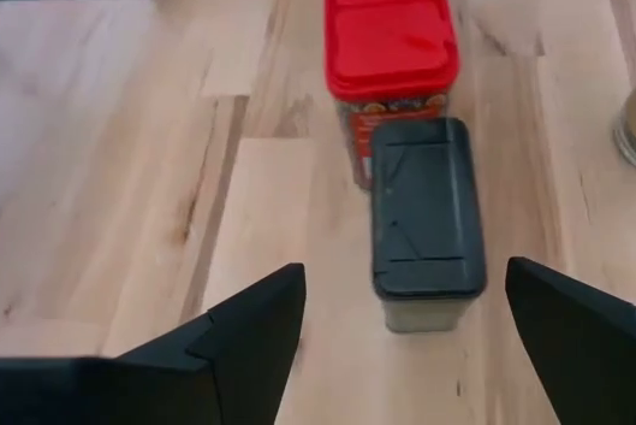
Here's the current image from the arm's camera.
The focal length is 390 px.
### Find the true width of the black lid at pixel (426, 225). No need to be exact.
About 3 cm.

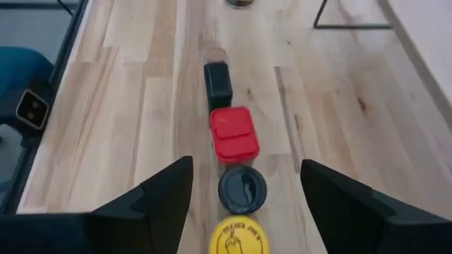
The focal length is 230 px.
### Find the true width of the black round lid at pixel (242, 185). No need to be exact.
About 4 cm.

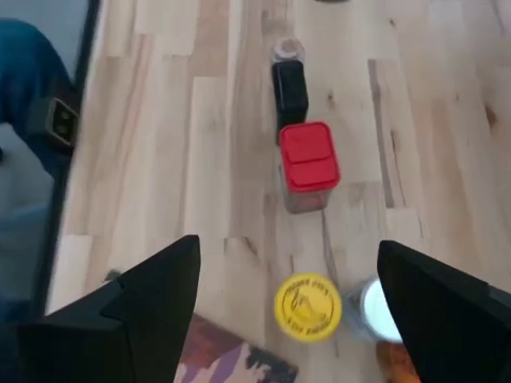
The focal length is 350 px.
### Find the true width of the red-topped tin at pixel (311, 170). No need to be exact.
About 5 cm.

